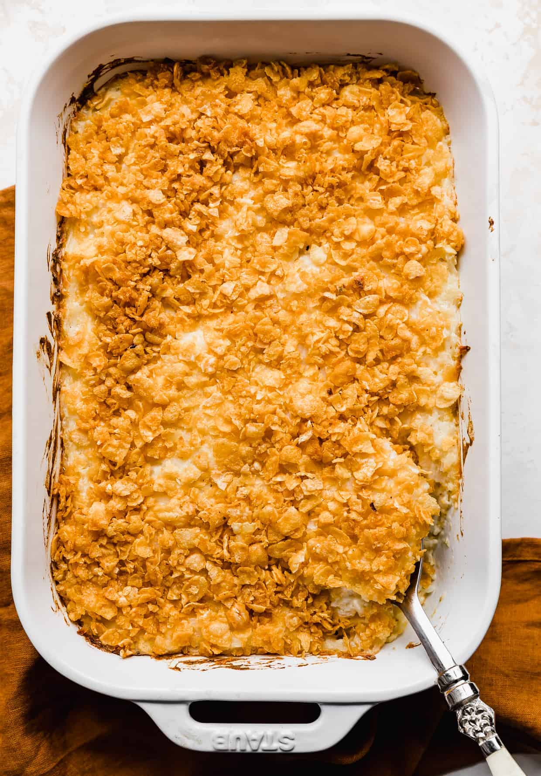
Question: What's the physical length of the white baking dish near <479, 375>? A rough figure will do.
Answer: 38 cm.

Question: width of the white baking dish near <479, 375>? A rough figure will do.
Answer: 25 cm.

